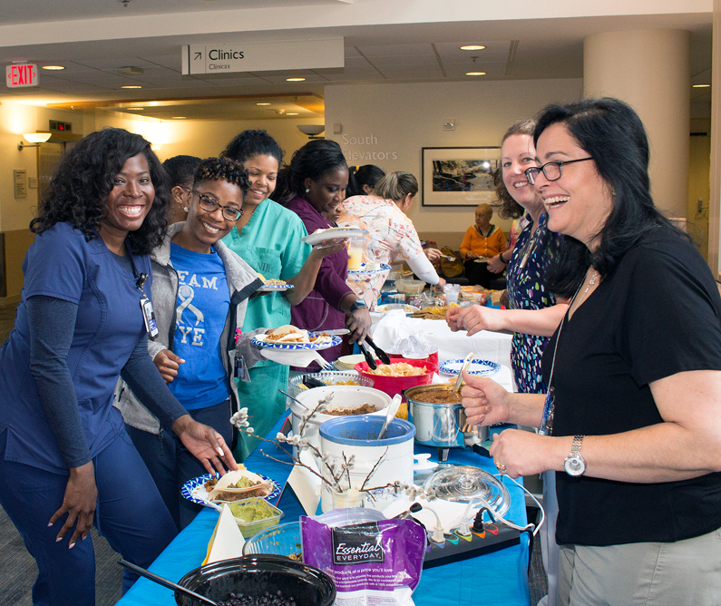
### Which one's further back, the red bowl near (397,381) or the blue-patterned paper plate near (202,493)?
the red bowl

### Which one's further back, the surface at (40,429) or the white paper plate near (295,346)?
the white paper plate near (295,346)

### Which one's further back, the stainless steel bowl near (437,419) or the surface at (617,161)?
the stainless steel bowl near (437,419)

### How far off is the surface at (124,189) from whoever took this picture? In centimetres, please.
approx. 262.8 cm

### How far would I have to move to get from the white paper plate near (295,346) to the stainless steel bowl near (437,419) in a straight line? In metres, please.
approx. 0.558 m

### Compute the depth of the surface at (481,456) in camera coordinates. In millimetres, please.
approx. 2700 mm

